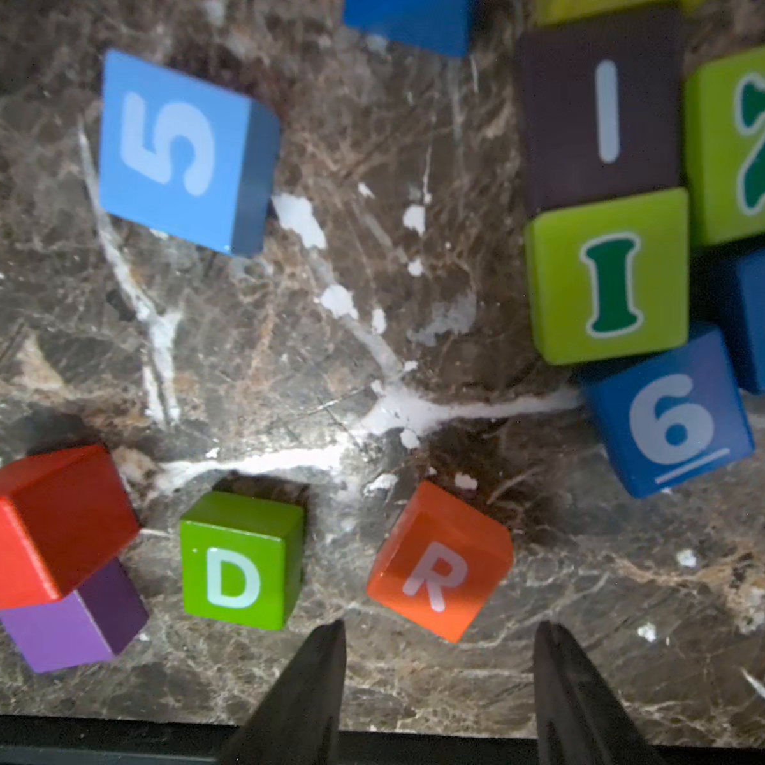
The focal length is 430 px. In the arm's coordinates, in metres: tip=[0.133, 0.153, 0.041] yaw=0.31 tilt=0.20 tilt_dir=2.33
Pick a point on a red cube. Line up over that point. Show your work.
Red cube: pixel (24, 527)
Spot straight below the gripper: (446, 578)
Gap right in the image ≈ -0.099 m
Gap up in the image ≈ 0.016 m
Image right, in the arm's axes = (cos(yaw), sin(yaw)) = (cos(0.31), sin(0.31)) = (0.952, 0.305)
Image up, in the arm's axes = (-sin(yaw), cos(yaw)) = (-0.305, 0.952)
Move = gap right × image right + gap up × image up = -0.099 × (0.952, 0.305) + 0.016 × (-0.305, 0.952) = (-0.099, -0.015) m
New position = tip + move = (0.133, 0.153) + (-0.099, -0.015) = (0.034, 0.138) m
Distance to move = √((-0.099)² + (-0.015)²) = 0.100 m
Lined up before moving (within 0.02 m)? 0.100 ≥ 0.02, so no
